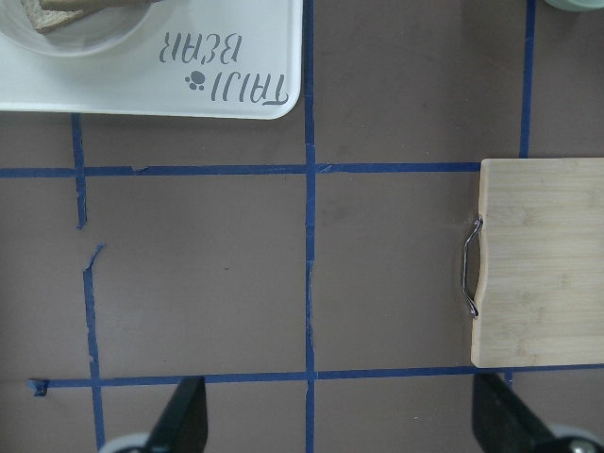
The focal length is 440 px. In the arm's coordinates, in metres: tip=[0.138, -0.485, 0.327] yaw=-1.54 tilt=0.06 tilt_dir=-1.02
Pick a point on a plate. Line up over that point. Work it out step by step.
Plate: at (99, 32)
Where the gripper would land: (300, 255)
Error right in the image ≈ -0.196 m
Error up in the image ≈ 0.234 m
Image right, in the arm's axes = (cos(yaw), sin(yaw)) = (cos(-1.54), sin(-1.54)) = (0.031, -1.000)
Image up, in the arm's axes = (-sin(yaw), cos(yaw)) = (1.000, 0.031)
Move = error right × image right + error up × image up = -0.196 × (0.031, -1.000) + 0.234 × (1.000, 0.031) = (0.228, 0.203) m
New position = tip + move = (0.138, -0.485) + (0.228, 0.203) = (0.366, -0.282) m
Length of the move = √(0.228² + 0.203²) = 0.305 m
Already lined up (within 0.02 m)? 0.305 ≥ 0.02, so no
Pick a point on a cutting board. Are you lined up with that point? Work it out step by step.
Cutting board: at (540, 290)
Where the gripper would land: (300, 255)
Error right in the image ≈ 0.267 m
Error up in the image ≈ -0.045 m
Image right, in the arm's axes = (cos(yaw), sin(yaw)) = (cos(-1.54), sin(-1.54)) = (0.031, -1.000)
Image up, in the arm's axes = (-sin(yaw), cos(yaw)) = (1.000, 0.031)
Move = error right × image right + error up × image up = 0.267 × (0.031, -1.000) + (-0.045) × (1.000, 0.031) = (-0.037, -0.268) m
New position = tip + move = (0.138, -0.485) + (-0.037, -0.268) = (0.101, -0.753) m
Length of the move = √((-0.037)² + (-0.268)²) = 0.271 m
Lined up (within 0.02 m)? 0.271 ≥ 0.02, so no
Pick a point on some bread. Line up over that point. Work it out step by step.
Bread: at (44, 21)
Where the gripper would land: (300, 255)
Error right in the image ≈ -0.241 m
Error up in the image ≈ 0.240 m
Image right, in the arm's axes = (cos(yaw), sin(yaw)) = (cos(-1.54), sin(-1.54)) = (0.031, -1.000)
Image up, in the arm's axes = (-sin(yaw), cos(yaw)) = (1.000, 0.031)
Move = error right × image right + error up × image up = -0.241 × (0.031, -1.000) + 0.240 × (1.000, 0.031) = (0.233, 0.248) m
New position = tip + move = (0.138, -0.485) + (0.233, 0.248) = (0.371, -0.237) m
Length of the move = √(0.233² + 0.248²) = 0.340 m
Already lined up (within 0.02 m)? 0.340 ≥ 0.02, so no
